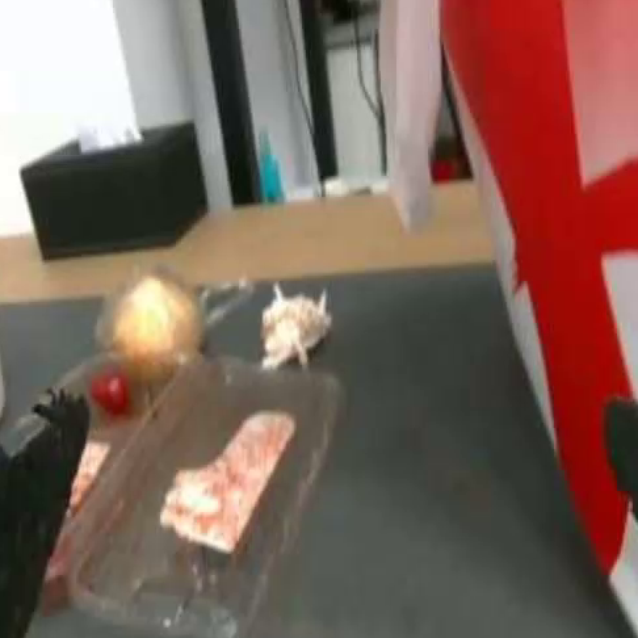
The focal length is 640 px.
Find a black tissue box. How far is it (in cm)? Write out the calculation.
Position in the image: (133, 196)
Endpoints: (29, 209), (202, 179)
Apparent size = sqrt((202 - 29)^2 + (209 - 179)^2) = 176 px
Real size ≈ 22.7 cm
Distance from the camera = focal length * real size / apparent size = 640 * 22.7 / 176 = 82.5 cm
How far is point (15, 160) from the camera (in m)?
0.969
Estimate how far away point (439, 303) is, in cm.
55.3
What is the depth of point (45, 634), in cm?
35.1
